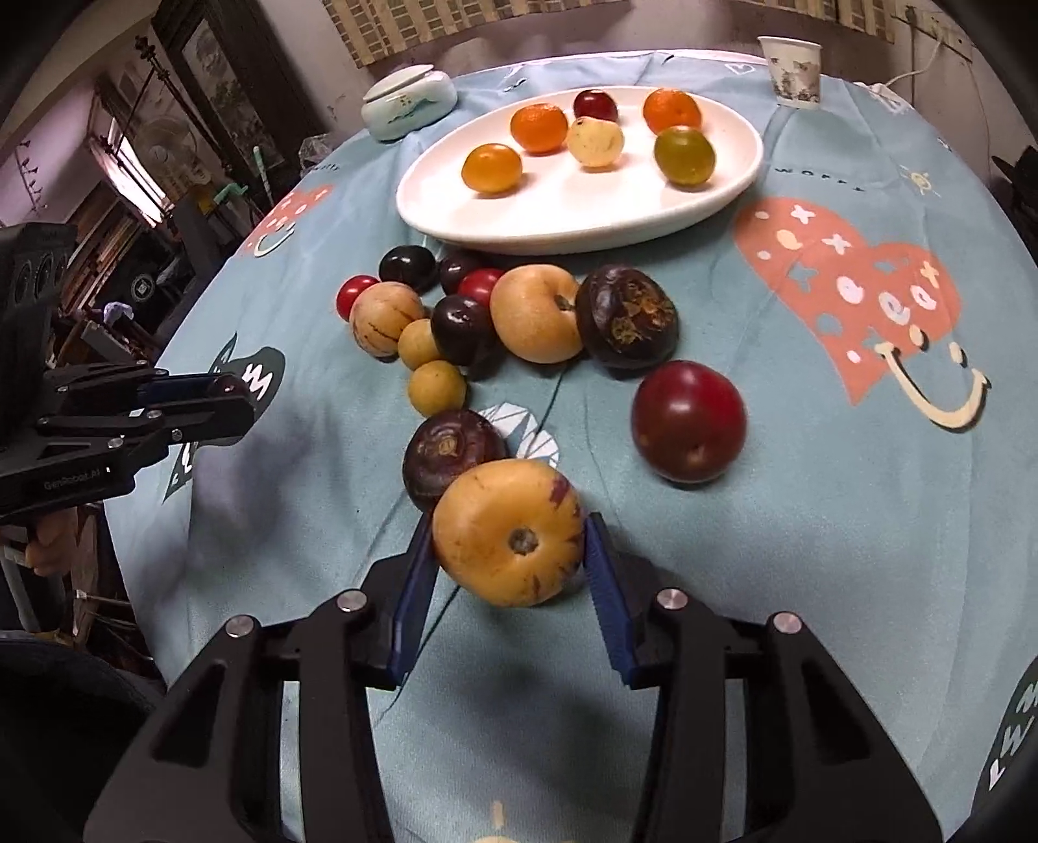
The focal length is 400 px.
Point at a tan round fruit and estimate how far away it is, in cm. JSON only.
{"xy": [510, 519], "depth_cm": 10.5}
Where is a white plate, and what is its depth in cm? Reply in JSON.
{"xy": [564, 209], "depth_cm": 21.6}
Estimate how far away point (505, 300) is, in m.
0.151
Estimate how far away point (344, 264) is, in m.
0.277
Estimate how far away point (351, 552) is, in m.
0.157
